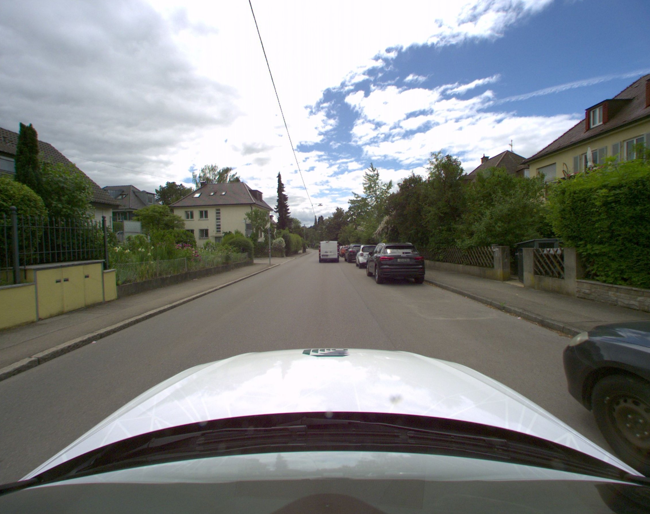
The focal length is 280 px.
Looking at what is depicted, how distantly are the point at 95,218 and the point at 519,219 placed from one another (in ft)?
44.7

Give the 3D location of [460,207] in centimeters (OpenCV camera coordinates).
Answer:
(644, -236, 1321)

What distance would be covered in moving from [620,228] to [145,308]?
1039 centimetres

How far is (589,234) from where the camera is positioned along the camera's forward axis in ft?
20.4

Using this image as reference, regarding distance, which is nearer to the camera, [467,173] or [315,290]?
[315,290]

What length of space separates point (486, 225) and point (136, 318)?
11584mm

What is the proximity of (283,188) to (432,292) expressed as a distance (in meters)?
51.5

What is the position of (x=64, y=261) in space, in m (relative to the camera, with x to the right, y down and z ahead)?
(-6.17, 0.10, 6.49)

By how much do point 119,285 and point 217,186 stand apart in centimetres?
3789

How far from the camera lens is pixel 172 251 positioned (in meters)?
11.9

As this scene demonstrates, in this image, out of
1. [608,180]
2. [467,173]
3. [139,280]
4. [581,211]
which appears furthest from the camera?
[467,173]

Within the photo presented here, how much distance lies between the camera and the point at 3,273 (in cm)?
573

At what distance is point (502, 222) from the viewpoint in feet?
33.3

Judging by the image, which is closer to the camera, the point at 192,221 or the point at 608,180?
the point at 608,180

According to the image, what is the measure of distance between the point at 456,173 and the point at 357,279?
739 cm

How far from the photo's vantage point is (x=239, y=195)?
131 ft

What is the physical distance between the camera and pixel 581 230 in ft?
21.1

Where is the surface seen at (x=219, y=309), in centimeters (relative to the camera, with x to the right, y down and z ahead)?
(-257, 124, 677)

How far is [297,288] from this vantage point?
31.1 ft

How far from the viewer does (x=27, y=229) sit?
584cm

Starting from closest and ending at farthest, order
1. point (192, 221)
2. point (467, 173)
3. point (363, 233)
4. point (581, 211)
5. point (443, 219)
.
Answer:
point (581, 211)
point (467, 173)
point (443, 219)
point (363, 233)
point (192, 221)

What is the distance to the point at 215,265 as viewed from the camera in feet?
50.0

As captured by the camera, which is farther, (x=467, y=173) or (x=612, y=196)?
(x=467, y=173)
